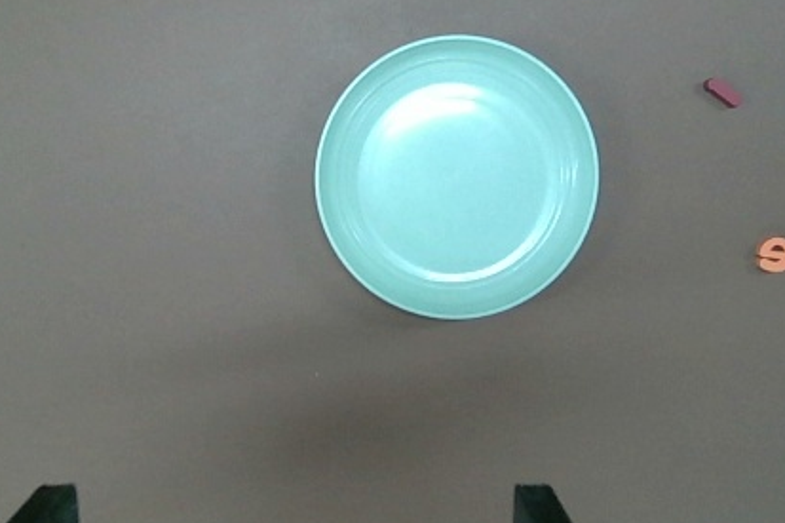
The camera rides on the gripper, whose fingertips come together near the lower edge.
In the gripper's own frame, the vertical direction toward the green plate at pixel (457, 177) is up.
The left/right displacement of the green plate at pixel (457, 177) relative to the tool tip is 9.1 cm to the right.
